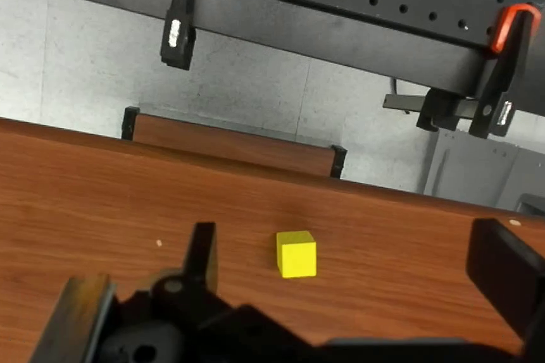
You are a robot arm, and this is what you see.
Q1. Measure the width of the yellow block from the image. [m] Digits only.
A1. 0.034

